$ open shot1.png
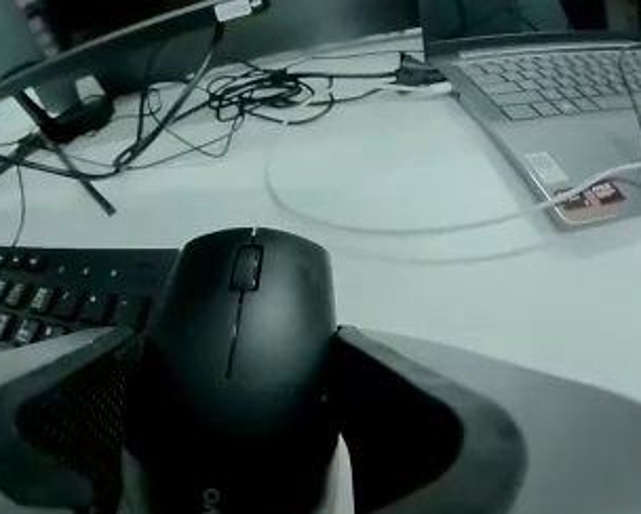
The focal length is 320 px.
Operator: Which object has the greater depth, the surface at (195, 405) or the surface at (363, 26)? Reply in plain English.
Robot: The surface at (363, 26) is deeper.
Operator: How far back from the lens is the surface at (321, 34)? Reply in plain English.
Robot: The surface at (321, 34) sits about 14.8 in away.
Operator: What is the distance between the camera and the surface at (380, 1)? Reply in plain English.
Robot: About 13.6 in.
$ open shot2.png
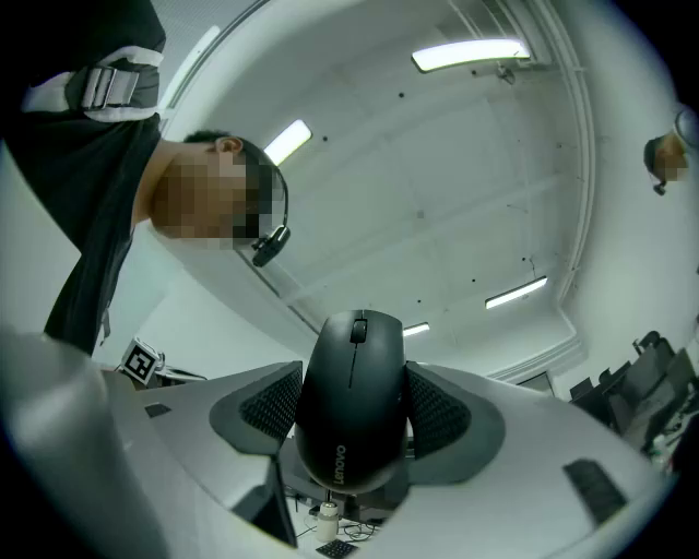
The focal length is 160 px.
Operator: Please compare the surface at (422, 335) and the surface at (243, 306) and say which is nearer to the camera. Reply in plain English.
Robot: the surface at (243, 306)
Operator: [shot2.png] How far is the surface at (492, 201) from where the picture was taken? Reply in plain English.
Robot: About 67.4 in from the camera.
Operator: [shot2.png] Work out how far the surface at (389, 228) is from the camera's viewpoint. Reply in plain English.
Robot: Depth: 90.3 in.
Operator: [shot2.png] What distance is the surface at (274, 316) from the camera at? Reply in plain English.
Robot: Roughly 114.6 in from the viewpoint.
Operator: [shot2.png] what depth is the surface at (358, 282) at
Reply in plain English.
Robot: About 116.1 in.
